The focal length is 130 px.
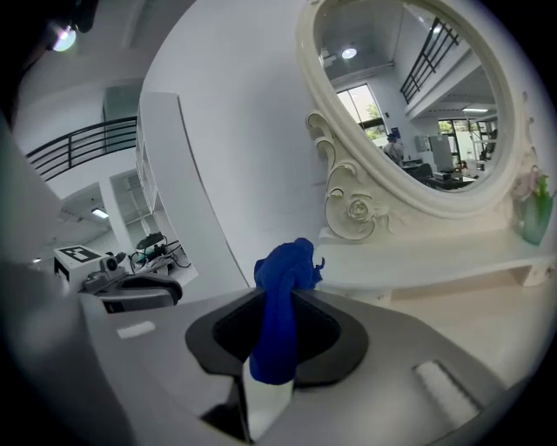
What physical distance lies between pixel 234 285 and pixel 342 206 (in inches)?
32.08

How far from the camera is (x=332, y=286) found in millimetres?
233

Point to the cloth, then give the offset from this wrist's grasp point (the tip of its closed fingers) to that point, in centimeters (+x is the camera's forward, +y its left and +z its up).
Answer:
[282, 305], offset (-1.3, -1.0, -1.2)

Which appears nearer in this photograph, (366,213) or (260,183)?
(366,213)

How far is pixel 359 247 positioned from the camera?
287mm

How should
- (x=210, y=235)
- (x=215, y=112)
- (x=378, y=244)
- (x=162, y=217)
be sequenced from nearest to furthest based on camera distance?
1. (x=378, y=244)
2. (x=215, y=112)
3. (x=210, y=235)
4. (x=162, y=217)

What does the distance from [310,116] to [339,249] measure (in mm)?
319

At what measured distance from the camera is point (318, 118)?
22.9 cm

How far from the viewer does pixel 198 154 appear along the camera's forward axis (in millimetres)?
622

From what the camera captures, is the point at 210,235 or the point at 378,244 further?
the point at 210,235

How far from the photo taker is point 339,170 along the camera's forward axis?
0.259m

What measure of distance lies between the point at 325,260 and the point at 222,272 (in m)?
0.683

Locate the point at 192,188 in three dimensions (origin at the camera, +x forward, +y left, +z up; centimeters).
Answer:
(65.0, 48.6, 19.2)

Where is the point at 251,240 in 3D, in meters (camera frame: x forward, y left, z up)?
(0.640, 0.135, -0.090)

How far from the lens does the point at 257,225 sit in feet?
1.870

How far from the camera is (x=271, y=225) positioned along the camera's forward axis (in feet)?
1.713

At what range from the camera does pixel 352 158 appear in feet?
0.776

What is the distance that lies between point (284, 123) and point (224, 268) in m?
0.804
